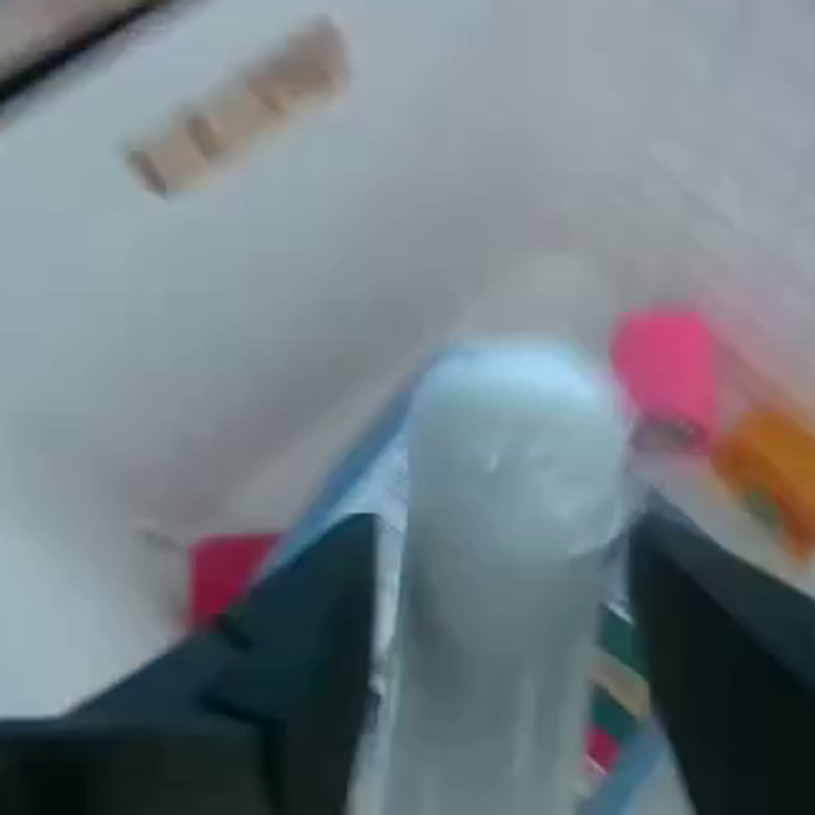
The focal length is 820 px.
[request] Measuring sideways from the pink roll located at (662, 376), which edge of the frame, left or right, could a ruler reach in the shortest distance?
[reply] Right.
[request] Seen from the camera, does reaching the pink roll located at (662, 376) from its left put the hand between the white tube located at (486, 562) and the pink roll located at (662, 376)?
[reply] Yes.
